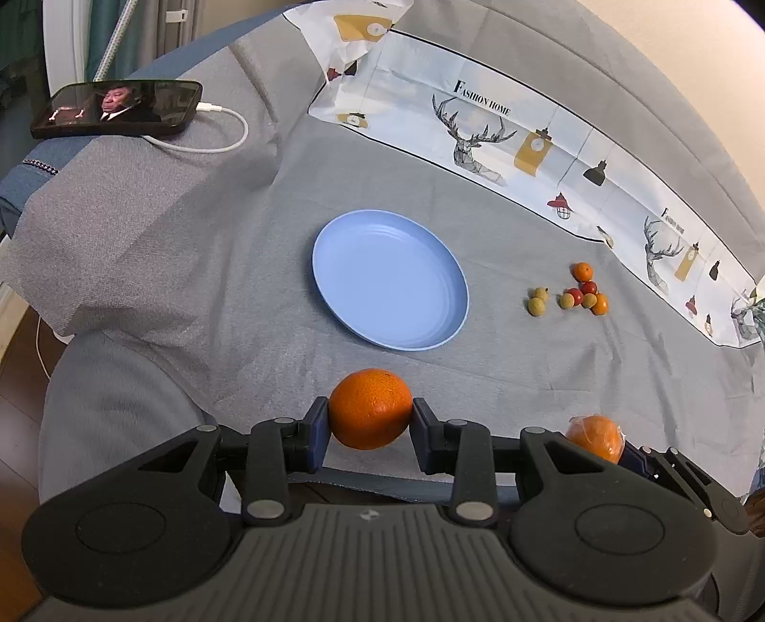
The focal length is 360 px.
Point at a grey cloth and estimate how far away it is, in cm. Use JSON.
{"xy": [181, 255], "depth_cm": 25.2}
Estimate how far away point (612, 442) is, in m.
0.155
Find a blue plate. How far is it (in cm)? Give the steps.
Position in the image: (388, 279)
Opposite edges: (331, 221), (449, 339)
Span in pixels = √((449 - 331)² + (339 - 221)²) = 167 px
Real span ≈ 19.4 cm
Distance = focal length · real span / span in pixels = 360 · 19.4 / 167 = 41.8 cm
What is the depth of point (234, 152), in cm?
28.5
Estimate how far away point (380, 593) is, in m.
0.041
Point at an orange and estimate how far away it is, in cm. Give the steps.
Position in the image: (370, 405)
Opposite edges: (328, 409), (411, 409)
Span in pixels = 411 - 328 = 83 px
Real span ≈ 3.2 cm
Distance = focal length · real span / span in pixels = 360 · 3.2 / 83 = 13.9 cm
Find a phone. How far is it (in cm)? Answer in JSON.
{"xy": [110, 106], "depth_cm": 19.7}
